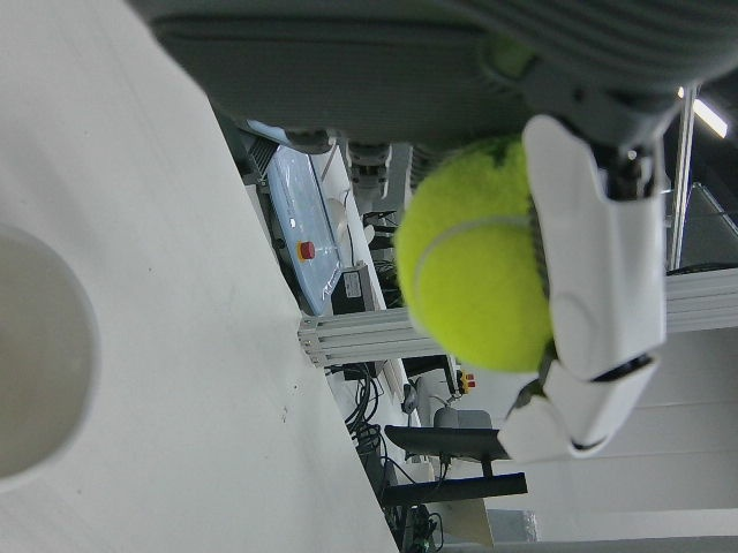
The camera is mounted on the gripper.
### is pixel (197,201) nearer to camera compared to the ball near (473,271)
no

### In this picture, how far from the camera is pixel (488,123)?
3.8 in

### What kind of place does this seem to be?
A lab or workshop

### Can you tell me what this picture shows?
A robotic hand holds a tennis ball beside a white table with a white, round-rimmed object on it, in a room with equipment and cables.

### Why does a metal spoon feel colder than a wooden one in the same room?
Metal conducts heat away from your hand faster than wood does.

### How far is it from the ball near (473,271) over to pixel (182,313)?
15.5 in

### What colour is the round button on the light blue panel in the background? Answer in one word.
Red

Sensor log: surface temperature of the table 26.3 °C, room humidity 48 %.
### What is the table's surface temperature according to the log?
26.3 °C

